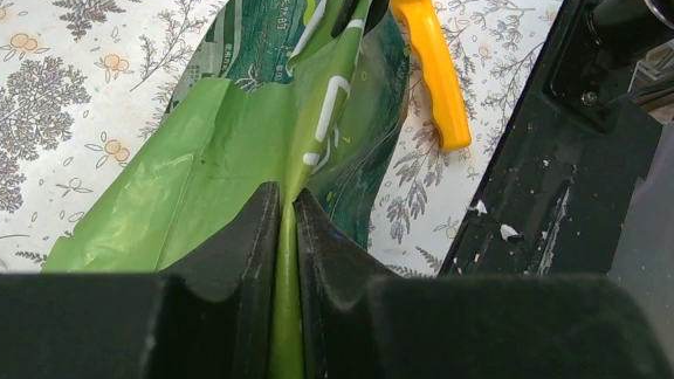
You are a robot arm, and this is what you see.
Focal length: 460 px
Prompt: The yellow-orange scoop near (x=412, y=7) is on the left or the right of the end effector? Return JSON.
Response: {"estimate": "right"}

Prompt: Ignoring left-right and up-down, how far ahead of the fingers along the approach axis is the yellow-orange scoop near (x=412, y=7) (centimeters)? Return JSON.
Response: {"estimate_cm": 21.1}

